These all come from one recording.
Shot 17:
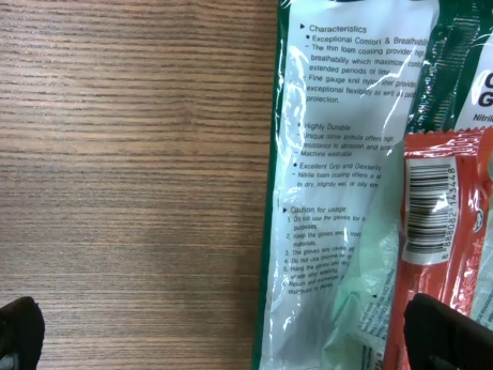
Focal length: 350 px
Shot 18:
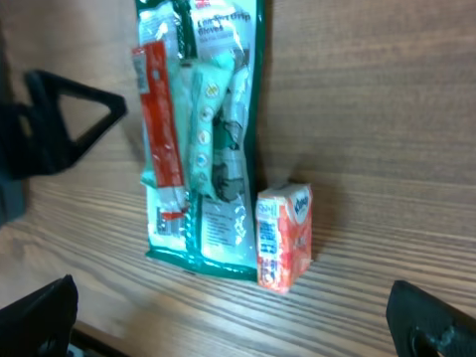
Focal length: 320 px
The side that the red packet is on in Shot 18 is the left.
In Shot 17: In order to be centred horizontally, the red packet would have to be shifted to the left.
